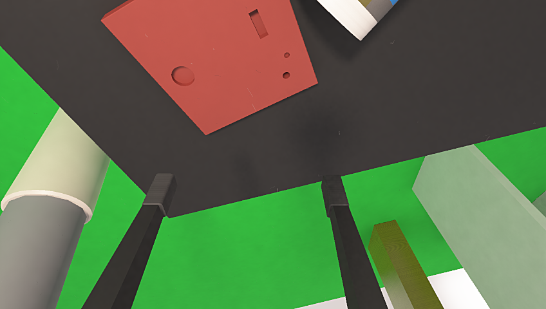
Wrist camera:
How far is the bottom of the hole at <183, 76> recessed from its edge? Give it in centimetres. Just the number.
0.5

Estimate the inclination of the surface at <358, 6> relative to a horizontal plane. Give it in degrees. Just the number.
4

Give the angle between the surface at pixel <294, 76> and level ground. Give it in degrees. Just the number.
0

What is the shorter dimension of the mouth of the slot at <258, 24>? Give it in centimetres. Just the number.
0.7

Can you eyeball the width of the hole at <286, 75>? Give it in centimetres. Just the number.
0.7

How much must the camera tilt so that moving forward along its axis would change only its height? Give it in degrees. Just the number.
48

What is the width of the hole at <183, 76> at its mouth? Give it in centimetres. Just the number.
1.9

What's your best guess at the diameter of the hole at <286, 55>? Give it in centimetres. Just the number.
0.5

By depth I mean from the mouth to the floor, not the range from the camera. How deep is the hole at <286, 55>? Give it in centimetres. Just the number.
0.3

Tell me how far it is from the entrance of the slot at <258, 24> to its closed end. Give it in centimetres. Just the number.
0.7

